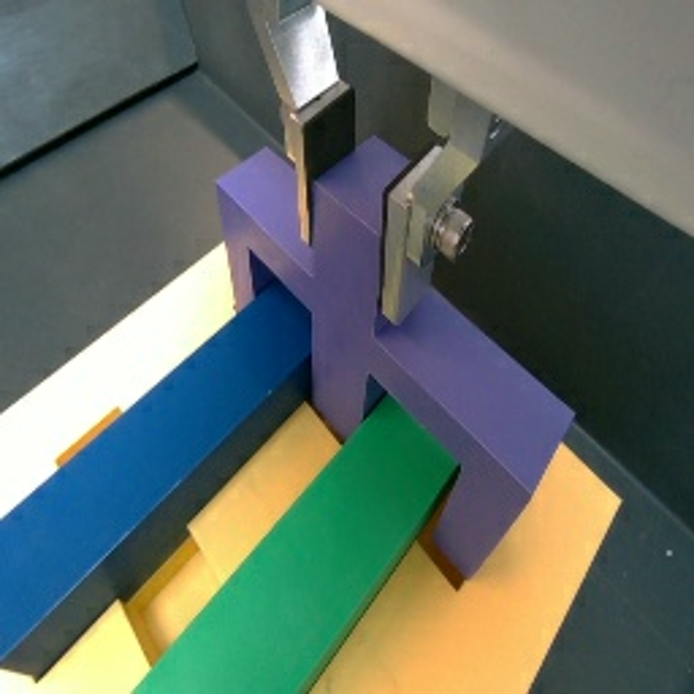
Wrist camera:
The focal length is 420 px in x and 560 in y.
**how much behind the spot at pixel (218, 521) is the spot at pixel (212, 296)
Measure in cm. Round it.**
6cm

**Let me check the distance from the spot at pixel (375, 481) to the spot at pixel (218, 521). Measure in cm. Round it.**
7cm

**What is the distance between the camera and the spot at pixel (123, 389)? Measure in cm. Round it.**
21cm

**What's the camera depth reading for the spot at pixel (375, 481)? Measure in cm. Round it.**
17cm

